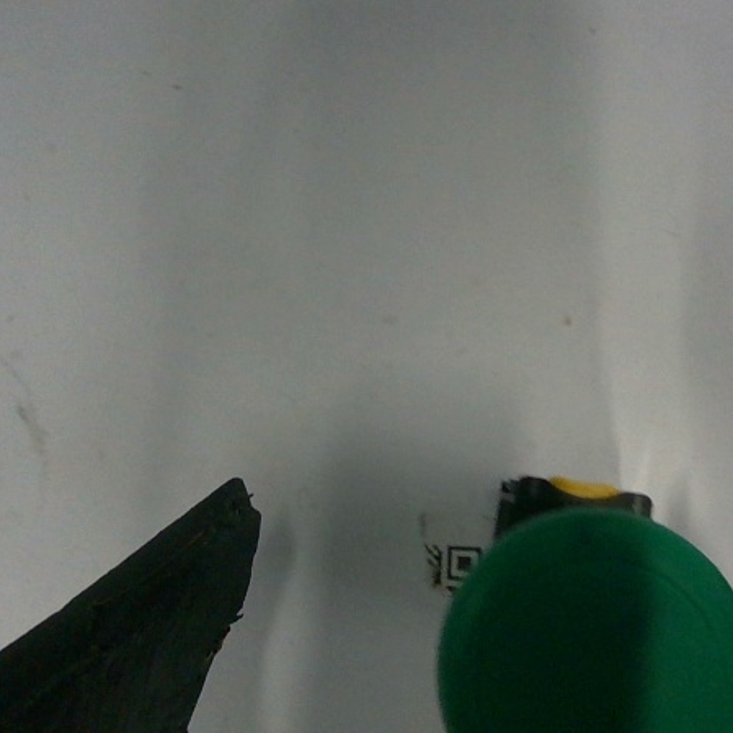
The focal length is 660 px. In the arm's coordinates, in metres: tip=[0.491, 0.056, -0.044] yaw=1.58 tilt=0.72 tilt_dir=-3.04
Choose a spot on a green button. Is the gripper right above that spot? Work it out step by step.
Green button: pixel (595, 622)
Spot straight below the gripper: (523, 505)
Offset right in the image ≈ 0.009 m
Offset up in the image ≈ -0.013 m
Image right, in the arm's axes = (cos(yaw), sin(yaw)) = (cos(1.58), sin(1.58)) = (-0.009, 1.000)
Image up, in the arm's axes = (-sin(yaw), cos(yaw)) = (-1.000, -0.009)
Move = offset right × image right + offset up × image up = 0.009 × (-0.009, 1.000) + (-0.013) × (-1.000, -0.009) = (0.013, 0.009) m
Target = tip + move = (0.491, 0.056) + (0.013, 0.009) = (0.504, 0.065) m
Distance to move = √(0.013² + 0.009²) = 0.016 m
Lined up (within 0.02 m)? 0.016 < 0.02, so yes
